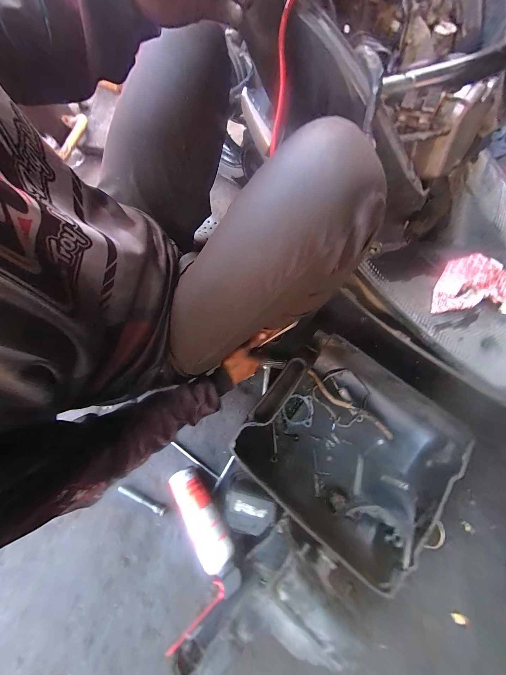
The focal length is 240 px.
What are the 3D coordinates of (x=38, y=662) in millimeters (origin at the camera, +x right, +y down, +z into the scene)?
(-462, 698, 508)

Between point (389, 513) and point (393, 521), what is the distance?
0.055 ft

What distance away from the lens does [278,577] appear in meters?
0.419

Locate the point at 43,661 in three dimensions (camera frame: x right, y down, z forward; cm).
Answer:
(-45.1, 69.7, 50.9)

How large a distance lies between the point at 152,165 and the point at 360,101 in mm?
339

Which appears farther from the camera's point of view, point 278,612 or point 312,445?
point 312,445

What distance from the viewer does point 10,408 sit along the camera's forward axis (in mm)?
169

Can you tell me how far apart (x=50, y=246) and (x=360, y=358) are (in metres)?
0.577

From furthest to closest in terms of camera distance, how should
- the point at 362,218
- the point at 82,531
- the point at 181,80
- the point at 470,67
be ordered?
the point at 82,531
the point at 181,80
the point at 470,67
the point at 362,218

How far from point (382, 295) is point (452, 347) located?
0.152 meters

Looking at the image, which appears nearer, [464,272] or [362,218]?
[362,218]

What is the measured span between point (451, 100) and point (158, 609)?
104.8 cm

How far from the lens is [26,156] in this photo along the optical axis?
193 millimetres

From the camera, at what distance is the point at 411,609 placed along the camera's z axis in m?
0.552

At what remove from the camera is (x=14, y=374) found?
16.1cm

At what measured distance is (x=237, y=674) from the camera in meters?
0.548

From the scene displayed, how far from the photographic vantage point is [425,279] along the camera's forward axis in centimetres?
42.6

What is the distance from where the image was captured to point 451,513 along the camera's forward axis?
0.576 metres

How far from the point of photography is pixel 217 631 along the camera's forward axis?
0.487 meters

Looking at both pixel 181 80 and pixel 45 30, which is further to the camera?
pixel 181 80

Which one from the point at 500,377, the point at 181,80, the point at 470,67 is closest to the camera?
the point at 470,67

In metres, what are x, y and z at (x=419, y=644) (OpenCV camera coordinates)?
(0.371, 0.685, 0.527)

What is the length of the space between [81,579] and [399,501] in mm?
738
